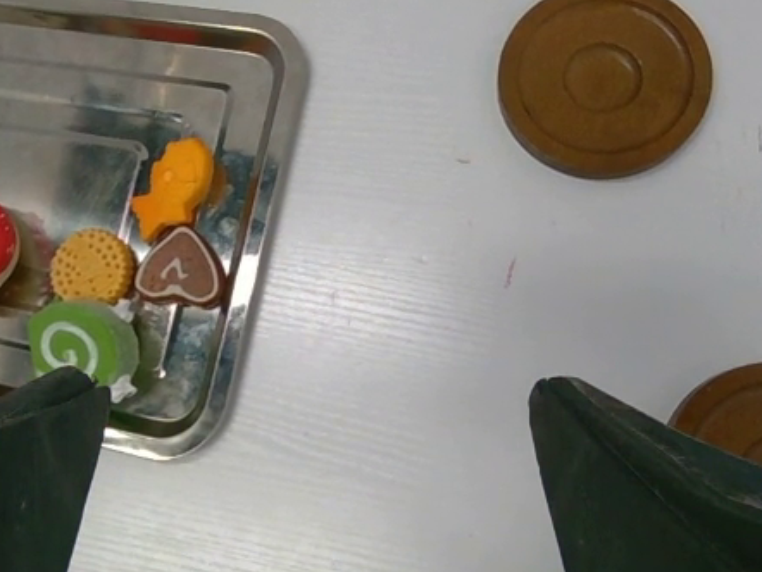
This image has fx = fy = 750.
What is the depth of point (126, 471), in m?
0.408
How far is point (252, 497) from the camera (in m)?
0.394
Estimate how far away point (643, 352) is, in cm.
37.4
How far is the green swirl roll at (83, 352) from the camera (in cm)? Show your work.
Actual size: about 5.4 cm
Opposite edges: (31, 352), (138, 352)
Size in pixels = 138 - 31 = 107 px
Distance from the camera = focal length * actual size / size in pixels = 750 * 5.4 / 107 = 37.9 cm
